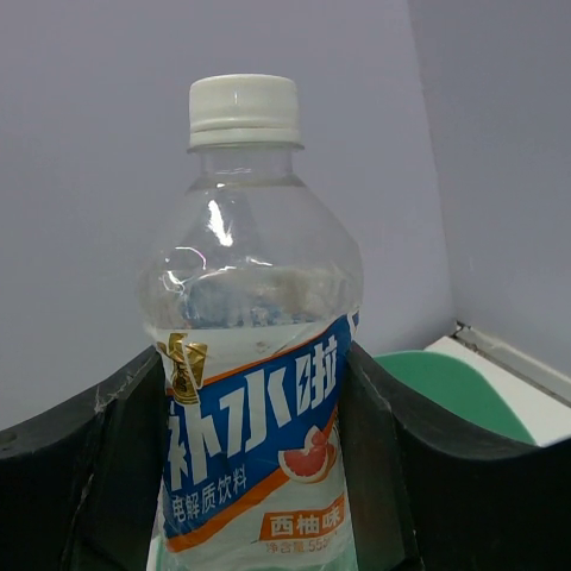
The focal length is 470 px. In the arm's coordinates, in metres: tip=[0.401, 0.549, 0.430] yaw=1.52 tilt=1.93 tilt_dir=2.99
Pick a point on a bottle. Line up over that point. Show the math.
Bottle: at (250, 292)
Where the gripper would land: (255, 349)
Error right in the picture ≈ 0.010 m
Error up in the picture ≈ -0.026 m (as if seen from straight overhead; perspective puts the point's pixel above the landing spot)
Picture right, in the arm's axes = (cos(yaw), sin(yaw)) = (cos(1.52), sin(1.52)) = (0.051, 0.999)
Picture up, in the arm's axes = (-sin(yaw), cos(yaw)) = (-0.999, 0.051)
Move = error right · picture right + error up · picture up = 0.010 · (0.051, 0.999) + (-0.026) · (-0.999, 0.051) = (0.026, 0.009) m
Target = tip + move = (0.401, 0.549) + (0.026, 0.009) = (0.427, 0.558) m
Length of the move = √(0.026² + 0.009²) = 0.028 m
Lined up before the move (within 0.02 m)? 0.028 ≥ 0.02, so no
